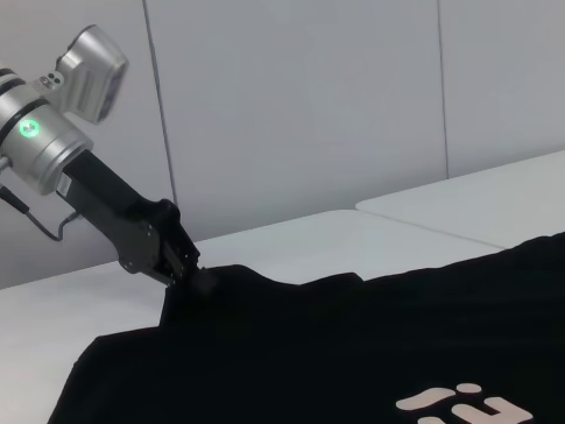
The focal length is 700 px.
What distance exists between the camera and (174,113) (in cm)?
83.2

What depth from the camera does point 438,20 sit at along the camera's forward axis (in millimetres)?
950

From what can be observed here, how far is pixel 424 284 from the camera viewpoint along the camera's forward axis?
0.58 metres

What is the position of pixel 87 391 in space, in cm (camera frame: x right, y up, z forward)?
(-12.3, -11.4, 45.0)

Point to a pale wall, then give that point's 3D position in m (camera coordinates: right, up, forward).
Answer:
(346,53), at (0.082, 0.205, 0.907)

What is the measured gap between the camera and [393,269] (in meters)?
0.63

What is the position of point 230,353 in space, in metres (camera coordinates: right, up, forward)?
(-0.036, -0.097, 0.486)

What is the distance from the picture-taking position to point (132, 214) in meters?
0.54

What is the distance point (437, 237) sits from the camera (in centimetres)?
71.5

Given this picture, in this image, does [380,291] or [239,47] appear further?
[239,47]

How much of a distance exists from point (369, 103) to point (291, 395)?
58.0 cm

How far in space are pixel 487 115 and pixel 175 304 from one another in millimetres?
621

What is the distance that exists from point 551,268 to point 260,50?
1.441ft

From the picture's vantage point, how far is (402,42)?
0.94m

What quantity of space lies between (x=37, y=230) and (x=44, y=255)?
3.1 cm

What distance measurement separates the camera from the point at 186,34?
818 mm

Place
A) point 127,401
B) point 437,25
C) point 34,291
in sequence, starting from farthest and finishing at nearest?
1. point 437,25
2. point 34,291
3. point 127,401

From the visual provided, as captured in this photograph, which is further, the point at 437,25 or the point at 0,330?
the point at 437,25
